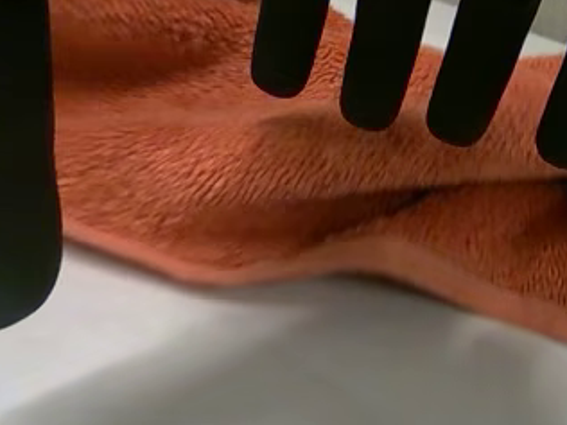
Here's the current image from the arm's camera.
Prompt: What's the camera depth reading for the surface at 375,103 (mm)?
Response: Roughly 150 mm.

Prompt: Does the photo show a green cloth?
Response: No.

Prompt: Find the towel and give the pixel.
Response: 444,199

